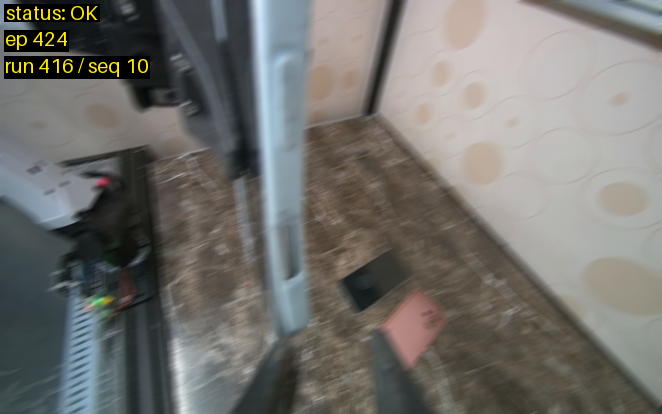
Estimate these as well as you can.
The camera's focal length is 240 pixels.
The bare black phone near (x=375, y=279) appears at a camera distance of 481 millimeters.
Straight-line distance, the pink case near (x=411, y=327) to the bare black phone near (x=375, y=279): 102 millimeters.
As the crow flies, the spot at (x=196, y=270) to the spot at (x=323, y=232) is 262 millimeters.
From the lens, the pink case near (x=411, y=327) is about 439 millimeters away.
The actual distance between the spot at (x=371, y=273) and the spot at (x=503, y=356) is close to 269 millimeters.
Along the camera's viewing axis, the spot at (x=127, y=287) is 414 millimeters out.
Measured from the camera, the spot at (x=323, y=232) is 542 millimeters away.
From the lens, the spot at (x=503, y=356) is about 432 millimeters away.
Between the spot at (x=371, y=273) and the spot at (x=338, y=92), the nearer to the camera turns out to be the spot at (x=371, y=273).
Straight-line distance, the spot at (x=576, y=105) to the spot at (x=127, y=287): 854 millimeters.
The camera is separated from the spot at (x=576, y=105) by 429 millimeters.
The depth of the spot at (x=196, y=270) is 457 millimeters.
